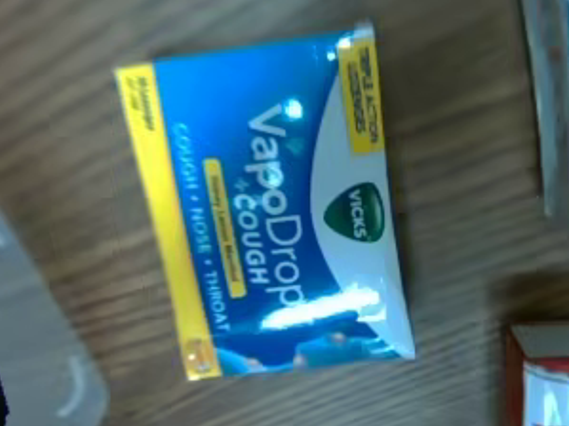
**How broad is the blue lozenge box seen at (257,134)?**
My estimate is 3.0 in.

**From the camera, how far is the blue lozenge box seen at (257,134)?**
About 7.4 in.

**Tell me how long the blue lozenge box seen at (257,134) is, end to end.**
I make the blue lozenge box seen at (257,134) about 4.3 in.

